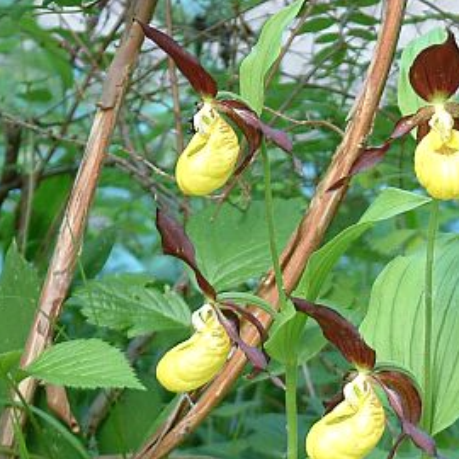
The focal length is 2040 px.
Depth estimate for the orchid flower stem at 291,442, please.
35.6 inches.
